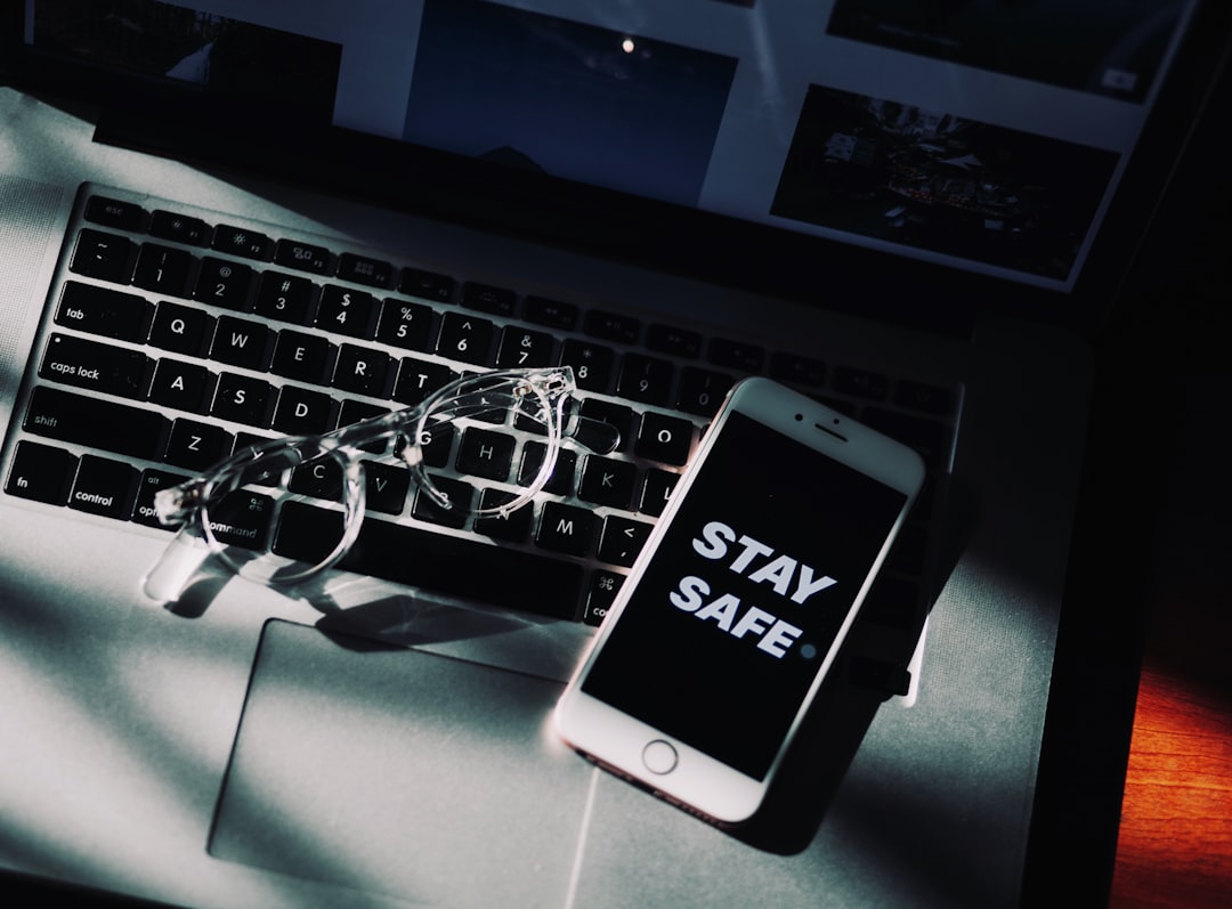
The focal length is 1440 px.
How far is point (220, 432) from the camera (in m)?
0.43
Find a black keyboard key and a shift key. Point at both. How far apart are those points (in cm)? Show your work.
Black keyboard key: at (439, 561), depth ≈ 43.5 cm
Shift key: at (96, 422), depth ≈ 43.1 cm
Offset in the image plane ≈ 11.0 cm
Depth offset = 43.5 − 43.1 = 0.4 cm
Distance = √(offset in the image plane² + depth offset²) = √(11.0² + 0.4²) = 11.0 cm
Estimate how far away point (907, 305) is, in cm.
45.6
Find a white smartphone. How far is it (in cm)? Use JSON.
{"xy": [740, 600], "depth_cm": 44.1}
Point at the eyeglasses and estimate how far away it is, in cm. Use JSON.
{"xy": [383, 459], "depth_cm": 43.6}
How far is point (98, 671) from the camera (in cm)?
42.5
